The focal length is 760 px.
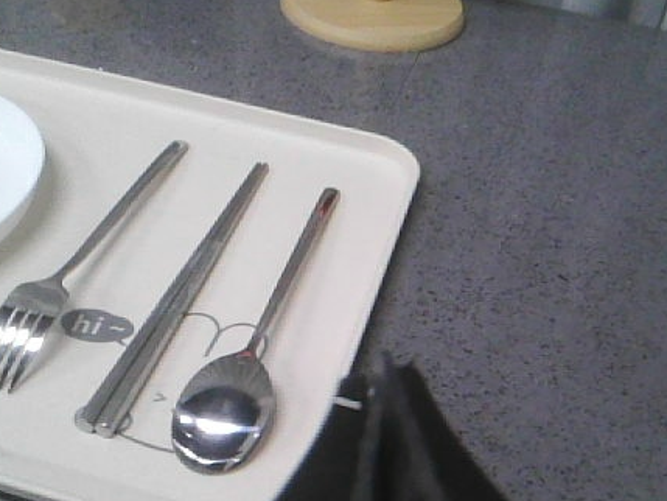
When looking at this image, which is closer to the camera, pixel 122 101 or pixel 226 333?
pixel 226 333

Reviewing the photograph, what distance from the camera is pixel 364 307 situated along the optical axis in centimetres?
34.9

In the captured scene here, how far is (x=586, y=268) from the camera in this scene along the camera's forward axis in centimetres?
39.5

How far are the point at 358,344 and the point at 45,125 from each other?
0.239m

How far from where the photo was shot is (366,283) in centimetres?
37.1

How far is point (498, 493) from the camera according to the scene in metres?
0.081

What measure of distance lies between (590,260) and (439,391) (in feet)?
0.424

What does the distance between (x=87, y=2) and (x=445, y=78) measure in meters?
0.278

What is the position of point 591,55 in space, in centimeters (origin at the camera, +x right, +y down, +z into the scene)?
(20.5, -15.5, 59.5)

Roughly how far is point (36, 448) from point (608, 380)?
23.6 cm

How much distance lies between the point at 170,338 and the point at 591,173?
0.277 m

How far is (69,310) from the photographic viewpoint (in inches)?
13.63

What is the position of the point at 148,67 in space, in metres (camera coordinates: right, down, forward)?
(-0.124, -0.123, 0.519)

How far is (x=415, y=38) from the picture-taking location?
1.879ft

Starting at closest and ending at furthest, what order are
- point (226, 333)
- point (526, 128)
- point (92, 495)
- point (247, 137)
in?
point (92, 495) → point (226, 333) → point (247, 137) → point (526, 128)

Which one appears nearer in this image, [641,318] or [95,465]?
[95,465]

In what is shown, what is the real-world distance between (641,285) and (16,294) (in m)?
0.297

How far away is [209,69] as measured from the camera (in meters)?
0.525

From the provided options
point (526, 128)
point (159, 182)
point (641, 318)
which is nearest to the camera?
point (641, 318)

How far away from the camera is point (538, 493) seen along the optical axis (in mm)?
293

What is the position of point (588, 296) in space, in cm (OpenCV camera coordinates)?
(12.8, 2.3, 38.0)

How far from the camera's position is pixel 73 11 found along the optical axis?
57.4cm
